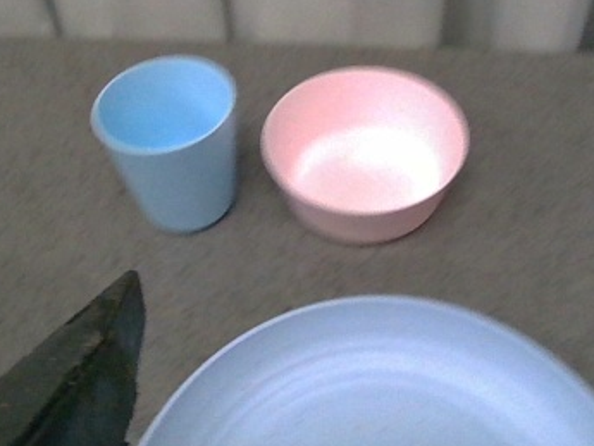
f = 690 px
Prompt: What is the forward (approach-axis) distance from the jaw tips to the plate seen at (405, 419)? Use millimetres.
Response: 134 mm

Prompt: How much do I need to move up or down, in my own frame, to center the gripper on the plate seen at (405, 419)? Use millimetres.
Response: down: 204 mm

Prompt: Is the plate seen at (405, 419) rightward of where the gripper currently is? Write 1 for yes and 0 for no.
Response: 1

